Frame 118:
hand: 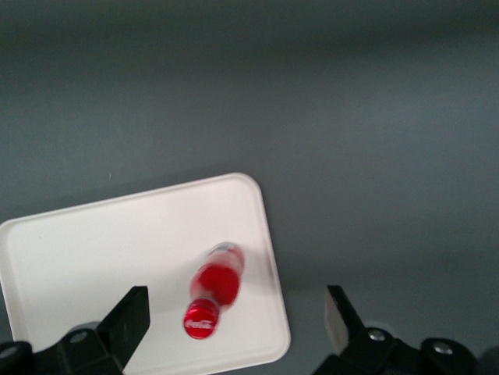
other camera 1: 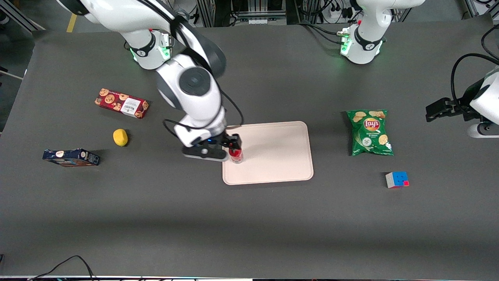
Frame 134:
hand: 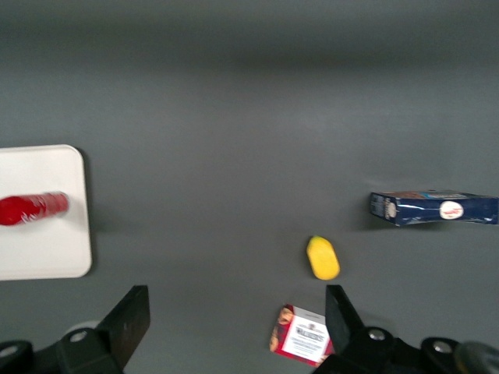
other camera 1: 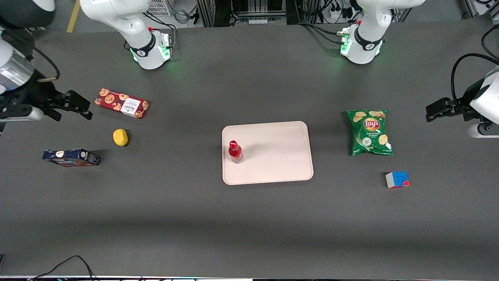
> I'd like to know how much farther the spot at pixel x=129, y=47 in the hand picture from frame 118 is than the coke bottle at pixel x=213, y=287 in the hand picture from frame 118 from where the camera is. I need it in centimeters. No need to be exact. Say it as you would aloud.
Eleven centimetres.
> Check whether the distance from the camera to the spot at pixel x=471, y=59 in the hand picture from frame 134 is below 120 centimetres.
Yes.
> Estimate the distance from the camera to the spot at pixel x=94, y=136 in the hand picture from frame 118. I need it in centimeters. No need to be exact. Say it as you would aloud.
Thirty-eight centimetres.
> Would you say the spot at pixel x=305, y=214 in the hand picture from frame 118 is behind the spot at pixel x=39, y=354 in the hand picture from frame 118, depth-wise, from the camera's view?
Yes.
